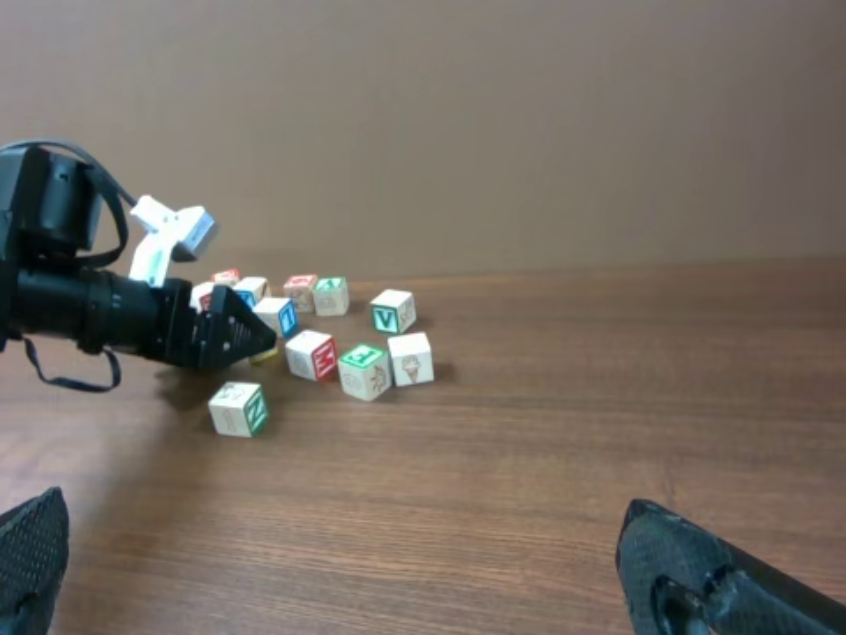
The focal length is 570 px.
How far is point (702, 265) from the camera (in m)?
0.543
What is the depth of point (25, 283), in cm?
36.9
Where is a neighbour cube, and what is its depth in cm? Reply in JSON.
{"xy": [311, 350], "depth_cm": 46.8}
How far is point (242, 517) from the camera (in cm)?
35.2
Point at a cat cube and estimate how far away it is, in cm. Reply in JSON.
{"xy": [413, 369], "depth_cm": 44.2}
